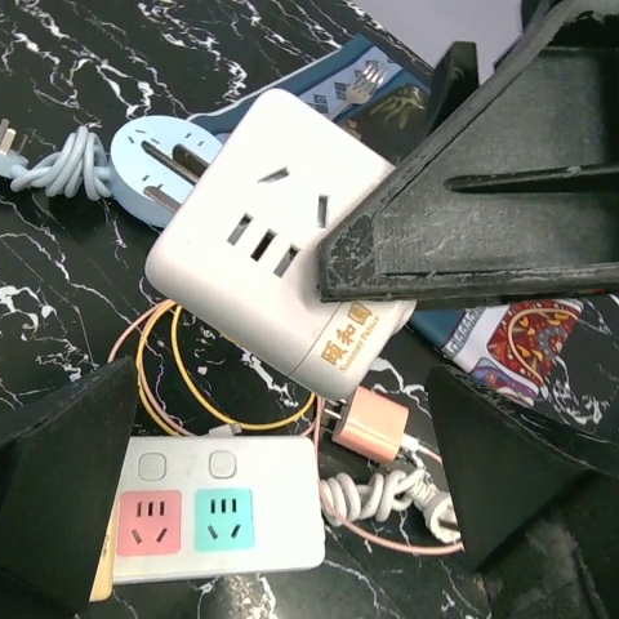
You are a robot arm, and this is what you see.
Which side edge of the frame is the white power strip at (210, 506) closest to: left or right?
left
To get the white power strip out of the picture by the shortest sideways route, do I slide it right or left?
left
